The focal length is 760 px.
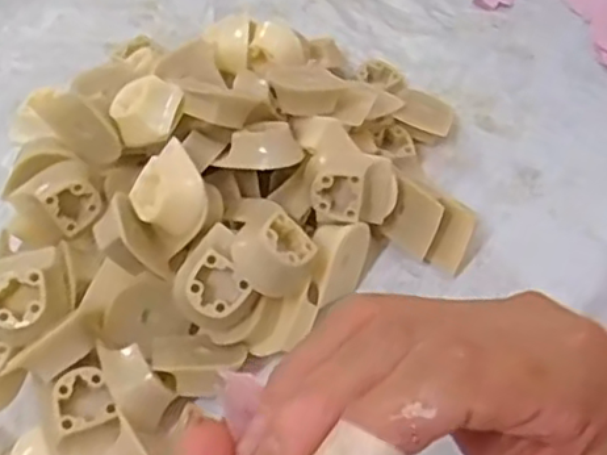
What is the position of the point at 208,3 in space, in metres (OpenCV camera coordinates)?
(-0.079, -0.188, 0.631)

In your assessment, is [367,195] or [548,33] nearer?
[367,195]

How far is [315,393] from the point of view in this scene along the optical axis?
0.19 m

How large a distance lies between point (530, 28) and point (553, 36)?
0.02 m

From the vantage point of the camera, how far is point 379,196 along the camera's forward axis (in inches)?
17.44

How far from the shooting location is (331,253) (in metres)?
0.43

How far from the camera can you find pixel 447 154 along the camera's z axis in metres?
0.52

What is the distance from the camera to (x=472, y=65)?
0.58m

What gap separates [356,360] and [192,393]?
0.23 meters

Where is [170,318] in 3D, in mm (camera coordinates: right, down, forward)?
(-73, 50, 429)

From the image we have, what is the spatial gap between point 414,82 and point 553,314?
394 millimetres

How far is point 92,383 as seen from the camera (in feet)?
1.28

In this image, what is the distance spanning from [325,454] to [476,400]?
3.6 centimetres

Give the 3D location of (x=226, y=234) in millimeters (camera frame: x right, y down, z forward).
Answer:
(-40, 3, 406)

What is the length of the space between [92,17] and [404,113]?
281 millimetres

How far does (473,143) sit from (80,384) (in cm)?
30.3

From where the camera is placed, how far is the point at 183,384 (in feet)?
1.31

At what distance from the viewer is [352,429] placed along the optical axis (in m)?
0.17

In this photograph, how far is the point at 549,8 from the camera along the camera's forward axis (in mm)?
621
